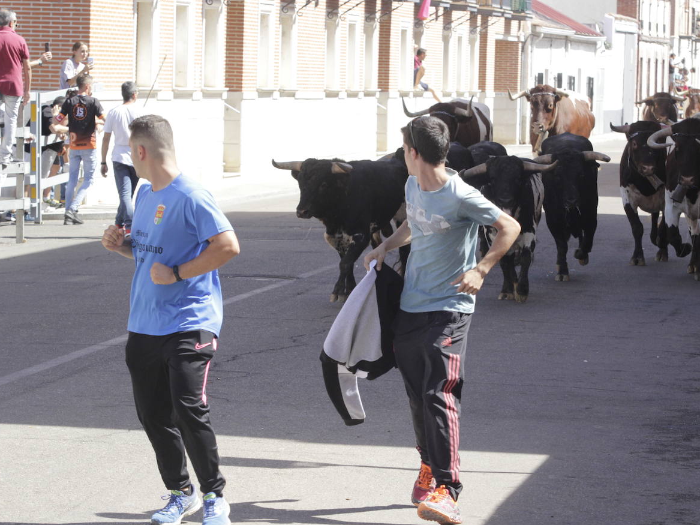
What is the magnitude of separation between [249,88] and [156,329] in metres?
24.5

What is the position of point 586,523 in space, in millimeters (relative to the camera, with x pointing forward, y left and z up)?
(5963, -1038, -1147)

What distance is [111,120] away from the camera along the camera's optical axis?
55.6ft

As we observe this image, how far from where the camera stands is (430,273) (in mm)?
6123

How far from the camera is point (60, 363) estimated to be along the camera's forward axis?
9428 mm

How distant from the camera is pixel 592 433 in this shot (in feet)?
25.1

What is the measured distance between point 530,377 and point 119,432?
306 centimetres

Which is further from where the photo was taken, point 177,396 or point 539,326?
point 539,326

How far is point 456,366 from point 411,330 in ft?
0.85

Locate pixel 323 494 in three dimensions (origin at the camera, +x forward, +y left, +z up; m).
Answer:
(6.44, 0.12, -1.09)

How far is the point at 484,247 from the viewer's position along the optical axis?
1364 cm

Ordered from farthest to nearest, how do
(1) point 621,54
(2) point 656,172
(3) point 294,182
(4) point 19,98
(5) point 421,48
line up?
(1) point 621,54
(5) point 421,48
(3) point 294,182
(4) point 19,98
(2) point 656,172

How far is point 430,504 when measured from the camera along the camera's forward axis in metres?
5.84

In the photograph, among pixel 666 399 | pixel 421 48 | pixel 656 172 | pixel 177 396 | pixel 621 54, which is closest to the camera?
pixel 177 396

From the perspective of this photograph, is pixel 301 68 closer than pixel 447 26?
Yes

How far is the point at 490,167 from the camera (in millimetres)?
12651

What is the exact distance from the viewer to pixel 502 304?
1255 centimetres

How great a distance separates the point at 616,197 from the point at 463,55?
2175cm

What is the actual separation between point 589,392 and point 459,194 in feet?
10.3

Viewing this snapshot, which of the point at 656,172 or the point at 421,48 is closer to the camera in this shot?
the point at 656,172

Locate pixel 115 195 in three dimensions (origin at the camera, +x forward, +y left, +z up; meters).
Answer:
(22.51, 3.87, 1.11)

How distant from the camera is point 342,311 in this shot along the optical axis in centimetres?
620

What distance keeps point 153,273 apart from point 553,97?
56.4ft
